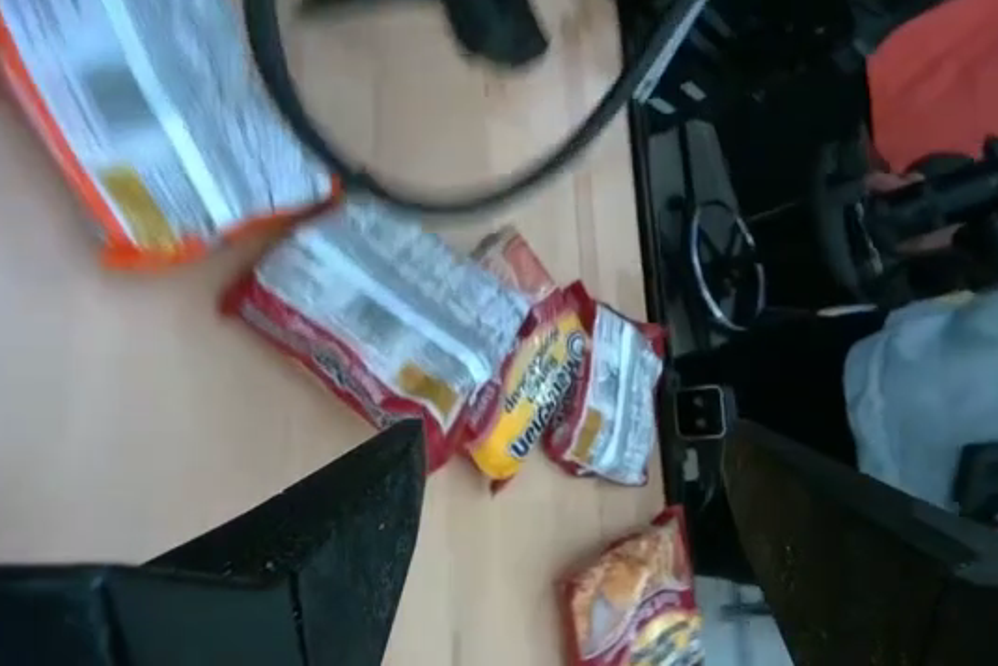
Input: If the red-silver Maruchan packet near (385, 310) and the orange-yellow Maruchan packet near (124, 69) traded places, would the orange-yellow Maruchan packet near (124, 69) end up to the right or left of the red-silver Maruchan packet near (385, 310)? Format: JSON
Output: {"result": "right"}
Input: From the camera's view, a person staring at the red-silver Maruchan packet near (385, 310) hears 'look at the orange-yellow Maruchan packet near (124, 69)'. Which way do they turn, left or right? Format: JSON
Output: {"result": "left"}
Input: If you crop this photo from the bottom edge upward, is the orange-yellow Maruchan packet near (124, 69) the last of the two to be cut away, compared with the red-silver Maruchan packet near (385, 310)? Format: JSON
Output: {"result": "yes"}
